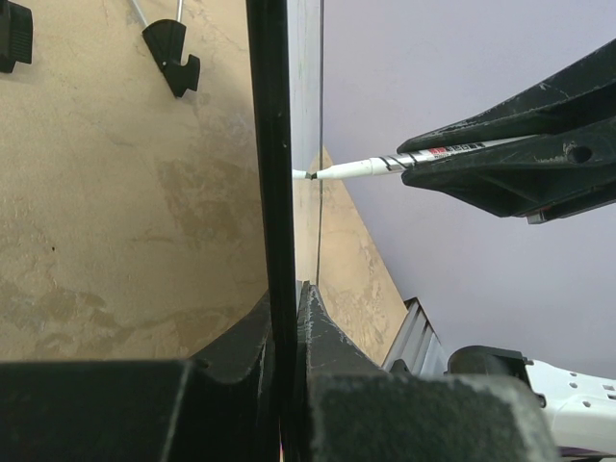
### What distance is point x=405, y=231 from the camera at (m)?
Point x=405, y=231 sits about 0.660 m away.

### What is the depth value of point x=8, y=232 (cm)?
The depth is 19.3 cm.

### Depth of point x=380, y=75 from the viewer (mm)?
Estimated at 626 mm.

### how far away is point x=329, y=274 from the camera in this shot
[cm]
Close to 46.6 cm.

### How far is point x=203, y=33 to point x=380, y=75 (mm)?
I'd say 298 mm.

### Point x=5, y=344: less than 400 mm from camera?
Yep.

